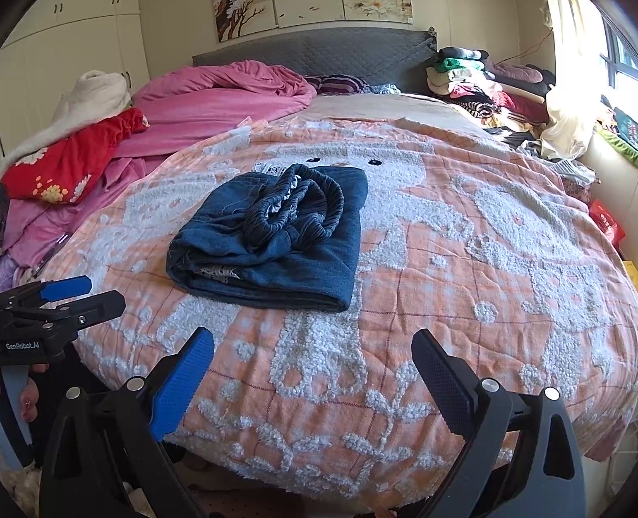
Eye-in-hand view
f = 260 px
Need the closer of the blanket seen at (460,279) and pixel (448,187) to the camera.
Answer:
The blanket seen at (460,279)
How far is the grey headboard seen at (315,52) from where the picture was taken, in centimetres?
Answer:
155.9 cm
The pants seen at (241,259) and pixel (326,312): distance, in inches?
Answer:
3.4 in
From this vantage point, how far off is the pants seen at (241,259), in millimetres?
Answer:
212 mm
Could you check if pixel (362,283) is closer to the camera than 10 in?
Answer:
Yes
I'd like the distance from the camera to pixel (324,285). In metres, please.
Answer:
0.195 m
